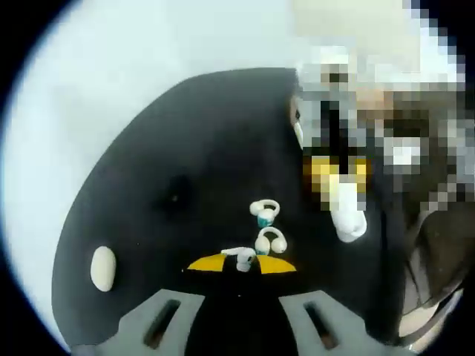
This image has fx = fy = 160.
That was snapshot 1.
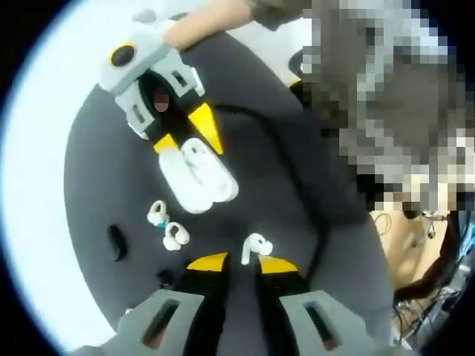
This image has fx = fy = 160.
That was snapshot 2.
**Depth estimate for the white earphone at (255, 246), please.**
Its depth is about 12.5 cm.

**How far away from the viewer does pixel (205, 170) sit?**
About 11.1 cm from the camera.

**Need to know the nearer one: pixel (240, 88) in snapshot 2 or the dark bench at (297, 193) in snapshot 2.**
Should be the dark bench at (297, 193) in snapshot 2.

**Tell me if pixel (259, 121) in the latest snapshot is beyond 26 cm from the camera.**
no

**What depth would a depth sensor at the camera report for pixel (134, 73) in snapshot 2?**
Looks like 9.7 cm.

